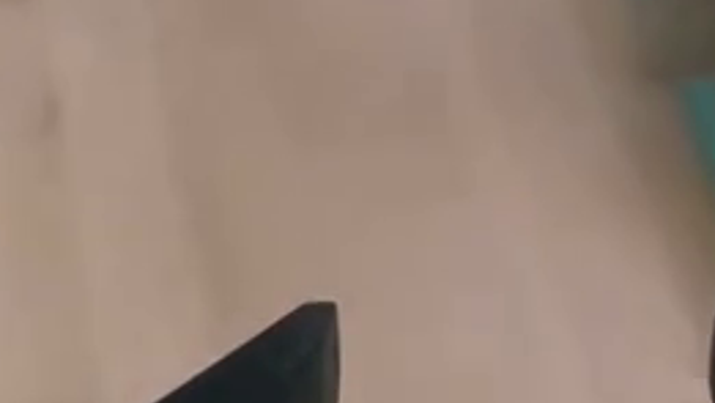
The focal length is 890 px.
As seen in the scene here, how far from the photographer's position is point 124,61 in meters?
0.414

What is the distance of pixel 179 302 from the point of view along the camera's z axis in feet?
1.221

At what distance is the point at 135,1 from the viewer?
425 millimetres

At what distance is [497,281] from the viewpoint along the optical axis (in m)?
0.360

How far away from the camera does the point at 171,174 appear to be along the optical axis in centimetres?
39.3

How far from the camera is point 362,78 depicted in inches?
15.71

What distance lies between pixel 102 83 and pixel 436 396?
0.203 meters

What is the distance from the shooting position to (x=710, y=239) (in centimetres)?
35.6

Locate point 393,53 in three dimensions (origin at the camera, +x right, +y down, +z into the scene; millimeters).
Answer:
(17, -66, 402)

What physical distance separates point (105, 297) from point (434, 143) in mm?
150

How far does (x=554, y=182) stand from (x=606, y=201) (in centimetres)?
2.3

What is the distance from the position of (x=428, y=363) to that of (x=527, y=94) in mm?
126

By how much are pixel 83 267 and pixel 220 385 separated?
316 mm

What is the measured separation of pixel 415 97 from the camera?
0.393 metres

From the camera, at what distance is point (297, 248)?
0.375 meters

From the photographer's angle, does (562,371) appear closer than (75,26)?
Yes

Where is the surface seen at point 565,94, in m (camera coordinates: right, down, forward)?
(0.092, -0.047, 0.386)

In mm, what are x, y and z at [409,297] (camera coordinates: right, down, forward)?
(22, 39, 362)
